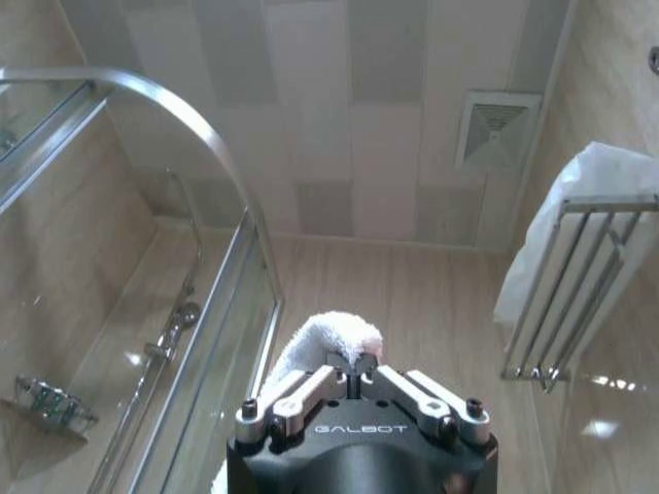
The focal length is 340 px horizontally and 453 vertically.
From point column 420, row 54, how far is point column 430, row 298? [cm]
roughly 81.4 cm
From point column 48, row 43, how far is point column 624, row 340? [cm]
roughly 218.4 cm
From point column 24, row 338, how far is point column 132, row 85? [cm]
roughly 85.6 cm
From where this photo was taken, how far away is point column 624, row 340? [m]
roughly 0.826 m
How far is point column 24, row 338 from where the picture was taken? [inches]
roughly 50.6 in
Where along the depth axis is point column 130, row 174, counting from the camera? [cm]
roughly 178.8 cm
